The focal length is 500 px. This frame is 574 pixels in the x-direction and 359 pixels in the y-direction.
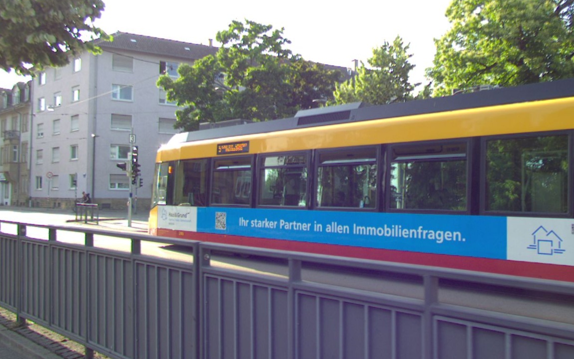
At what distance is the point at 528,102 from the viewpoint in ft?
24.7

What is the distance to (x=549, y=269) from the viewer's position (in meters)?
7.08

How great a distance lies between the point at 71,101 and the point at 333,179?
45304 millimetres

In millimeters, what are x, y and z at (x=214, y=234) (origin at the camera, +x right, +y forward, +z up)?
(-1843, 12672, -1347)

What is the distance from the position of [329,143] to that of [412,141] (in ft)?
6.26

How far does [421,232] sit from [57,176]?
170ft

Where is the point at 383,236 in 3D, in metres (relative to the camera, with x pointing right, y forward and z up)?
(1.78, 9.10, -1.02)

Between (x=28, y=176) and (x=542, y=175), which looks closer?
(x=542, y=175)

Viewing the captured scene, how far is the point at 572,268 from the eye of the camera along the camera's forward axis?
6.90m

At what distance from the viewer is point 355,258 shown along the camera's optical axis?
376 inches

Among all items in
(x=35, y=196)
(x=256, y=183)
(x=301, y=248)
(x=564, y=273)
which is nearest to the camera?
(x=564, y=273)

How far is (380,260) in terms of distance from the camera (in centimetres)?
912

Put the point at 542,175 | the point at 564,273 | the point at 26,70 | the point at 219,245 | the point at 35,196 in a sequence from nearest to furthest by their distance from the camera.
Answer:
the point at 564,273
the point at 542,175
the point at 26,70
the point at 219,245
the point at 35,196

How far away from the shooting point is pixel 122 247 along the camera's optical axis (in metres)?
15.2

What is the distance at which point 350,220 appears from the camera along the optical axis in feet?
31.6

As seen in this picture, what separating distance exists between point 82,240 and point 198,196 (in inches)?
259

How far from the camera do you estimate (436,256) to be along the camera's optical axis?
27.4 ft

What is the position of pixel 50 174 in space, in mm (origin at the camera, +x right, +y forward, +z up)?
(-25350, 54295, 538)

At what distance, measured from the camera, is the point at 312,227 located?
10.3 metres

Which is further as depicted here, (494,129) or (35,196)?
(35,196)

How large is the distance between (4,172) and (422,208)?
64.4 metres

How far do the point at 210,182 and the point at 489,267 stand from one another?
23.8 feet

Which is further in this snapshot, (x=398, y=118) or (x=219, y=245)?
(x=219, y=245)
